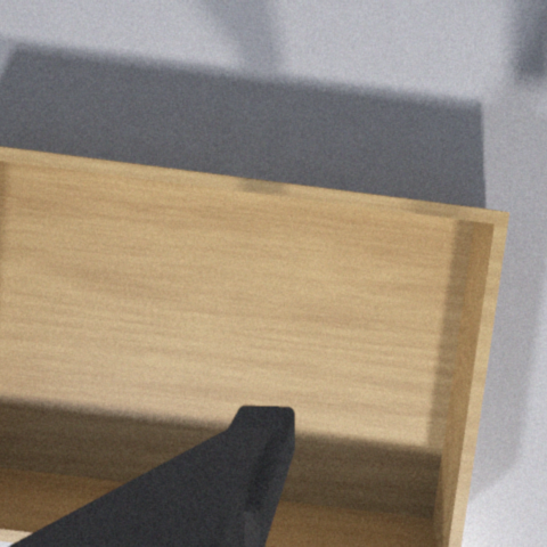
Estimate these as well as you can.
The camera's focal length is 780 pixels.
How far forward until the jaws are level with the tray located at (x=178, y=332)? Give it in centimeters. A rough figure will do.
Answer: ~9 cm
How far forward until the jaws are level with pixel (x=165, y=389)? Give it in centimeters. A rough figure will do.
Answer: ~8 cm
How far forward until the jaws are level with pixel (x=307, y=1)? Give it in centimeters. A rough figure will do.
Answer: ~10 cm
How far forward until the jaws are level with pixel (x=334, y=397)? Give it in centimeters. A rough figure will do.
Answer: ~9 cm
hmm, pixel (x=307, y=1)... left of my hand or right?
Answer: Left
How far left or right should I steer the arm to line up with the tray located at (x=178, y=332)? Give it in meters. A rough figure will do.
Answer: Left: 0.07 m
